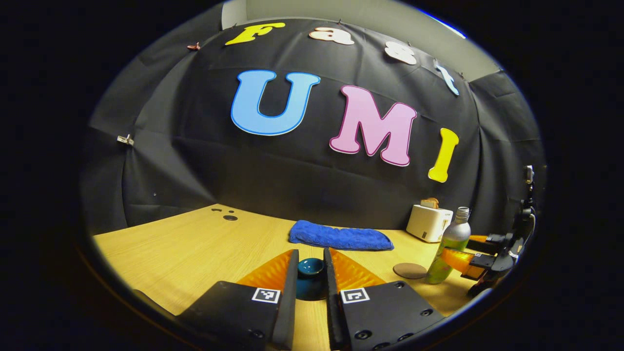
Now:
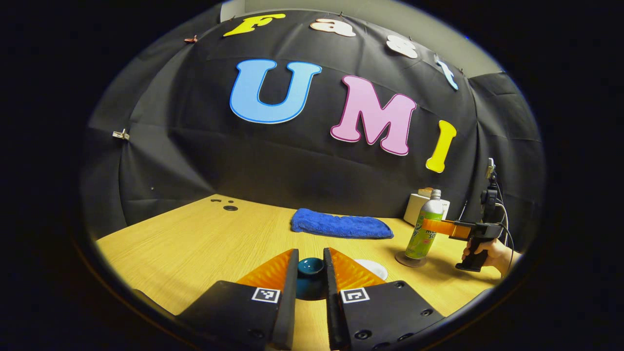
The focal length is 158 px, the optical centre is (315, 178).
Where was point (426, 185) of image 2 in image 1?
[429, 195]
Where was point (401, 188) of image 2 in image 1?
[403, 199]
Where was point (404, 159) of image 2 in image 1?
[406, 170]
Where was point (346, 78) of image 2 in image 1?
[344, 88]
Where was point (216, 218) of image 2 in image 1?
[215, 226]
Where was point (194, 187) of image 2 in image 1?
[196, 196]
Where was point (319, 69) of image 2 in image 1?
[317, 79]
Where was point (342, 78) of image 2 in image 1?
[341, 88]
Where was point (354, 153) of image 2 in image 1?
[354, 165]
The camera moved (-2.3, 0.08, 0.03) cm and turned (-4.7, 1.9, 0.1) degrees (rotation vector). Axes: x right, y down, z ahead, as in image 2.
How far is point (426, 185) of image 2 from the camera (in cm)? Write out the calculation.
Same point in image 1: (429, 195)
Lens distortion: too large to triangulate
Depth ≈ 69.4 cm
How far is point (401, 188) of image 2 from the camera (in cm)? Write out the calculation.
Same point in image 1: (403, 199)
Lens distortion: too large to triangulate
Depth ≈ 69.0 cm
